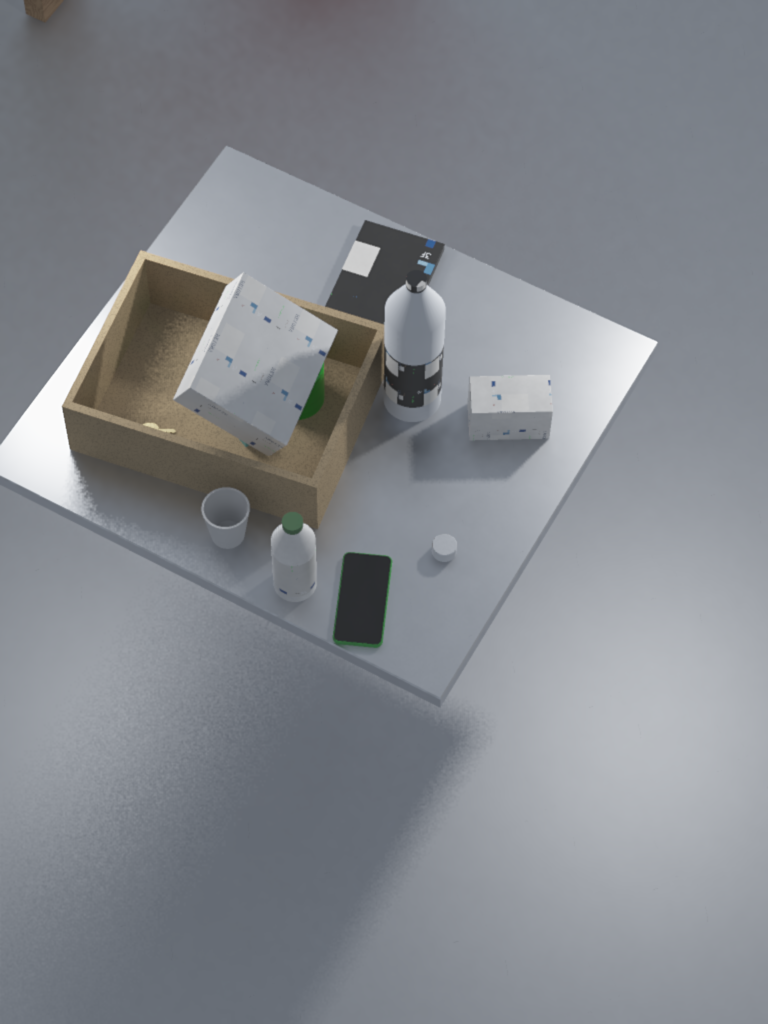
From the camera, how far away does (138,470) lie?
3.732 metres

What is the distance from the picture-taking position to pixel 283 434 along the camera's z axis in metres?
3.602

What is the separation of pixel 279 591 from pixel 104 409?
16.54 inches

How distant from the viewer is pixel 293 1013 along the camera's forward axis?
4.092 m

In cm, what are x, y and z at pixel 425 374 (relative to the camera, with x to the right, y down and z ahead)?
(6.1, -20.3, 367.7)

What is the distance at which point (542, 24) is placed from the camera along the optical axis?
516.8 centimetres

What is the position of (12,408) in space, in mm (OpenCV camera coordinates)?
(-697, -194, 4680)

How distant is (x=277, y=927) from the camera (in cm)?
416.7

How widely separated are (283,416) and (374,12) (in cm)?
181.4

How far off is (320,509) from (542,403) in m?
0.369

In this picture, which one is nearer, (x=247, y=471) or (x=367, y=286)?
(x=247, y=471)

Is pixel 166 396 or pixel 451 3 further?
pixel 451 3

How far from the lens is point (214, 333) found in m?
3.594

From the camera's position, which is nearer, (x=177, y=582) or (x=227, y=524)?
(x=227, y=524)

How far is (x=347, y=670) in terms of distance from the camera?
441.0 cm

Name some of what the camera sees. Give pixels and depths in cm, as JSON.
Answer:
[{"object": "bottle", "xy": [294, 559], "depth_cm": 351.7}, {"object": "cylinder", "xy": [444, 547], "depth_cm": 365.1}]

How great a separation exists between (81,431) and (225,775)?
85.8cm

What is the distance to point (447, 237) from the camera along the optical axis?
489.0 cm
